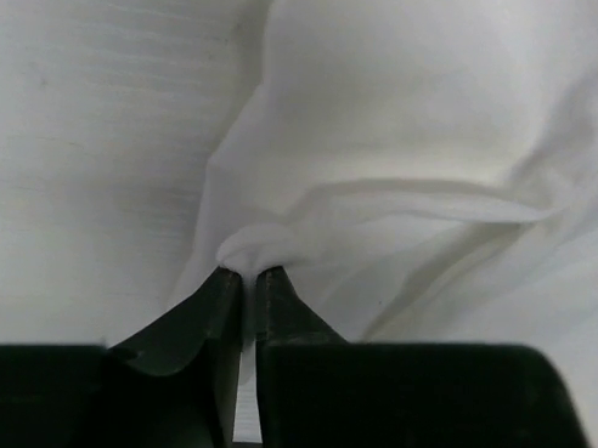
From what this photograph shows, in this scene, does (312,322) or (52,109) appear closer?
(312,322)

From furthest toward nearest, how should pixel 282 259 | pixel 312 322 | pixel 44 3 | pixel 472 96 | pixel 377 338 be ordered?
pixel 377 338
pixel 282 259
pixel 472 96
pixel 44 3
pixel 312 322

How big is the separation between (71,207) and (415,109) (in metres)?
0.113

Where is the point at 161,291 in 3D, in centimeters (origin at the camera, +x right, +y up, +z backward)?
(-5.1, -2.5, -17.6)

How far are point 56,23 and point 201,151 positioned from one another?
0.170 feet

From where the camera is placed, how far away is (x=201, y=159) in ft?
0.480

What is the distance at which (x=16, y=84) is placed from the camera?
0.423ft

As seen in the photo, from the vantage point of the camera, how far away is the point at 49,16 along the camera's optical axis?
120mm

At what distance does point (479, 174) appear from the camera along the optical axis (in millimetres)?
153

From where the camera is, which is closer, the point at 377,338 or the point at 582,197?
the point at 582,197

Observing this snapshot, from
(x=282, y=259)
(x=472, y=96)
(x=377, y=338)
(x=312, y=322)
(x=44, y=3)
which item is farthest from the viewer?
(x=377, y=338)

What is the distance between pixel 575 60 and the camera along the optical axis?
0.134 meters

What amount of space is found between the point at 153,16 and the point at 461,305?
0.474ft

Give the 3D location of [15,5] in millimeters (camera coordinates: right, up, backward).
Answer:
(-74, 57, -118)

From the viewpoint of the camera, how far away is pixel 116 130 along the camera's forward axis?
13.9 centimetres

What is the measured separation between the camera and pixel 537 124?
0.144m

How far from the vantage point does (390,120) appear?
142 mm

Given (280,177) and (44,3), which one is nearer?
(44,3)

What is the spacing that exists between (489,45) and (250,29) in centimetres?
6.5

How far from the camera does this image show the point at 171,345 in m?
0.083

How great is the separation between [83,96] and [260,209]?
63 millimetres

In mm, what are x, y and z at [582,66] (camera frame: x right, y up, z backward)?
(78, 44, -135)

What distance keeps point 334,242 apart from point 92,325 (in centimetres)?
10.1
